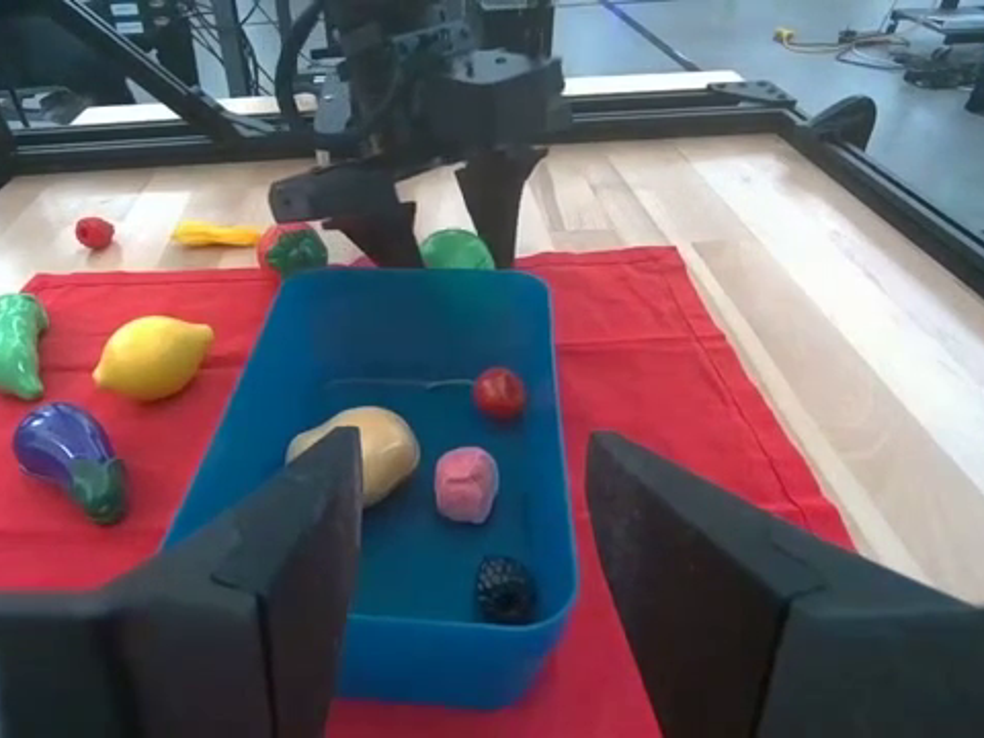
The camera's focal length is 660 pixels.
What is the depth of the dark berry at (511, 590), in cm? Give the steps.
Physical size ≈ 2.1 cm
Edge pixels: (476, 590), (534, 590)
Size in the image = 534 - 476 = 58 px
Distance from the camera = focal length * physical size / size in the image = 660 * 2.1 / 58 = 23.9 cm
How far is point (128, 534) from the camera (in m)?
0.288
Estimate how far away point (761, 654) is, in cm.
6.1
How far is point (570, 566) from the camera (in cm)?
19.4
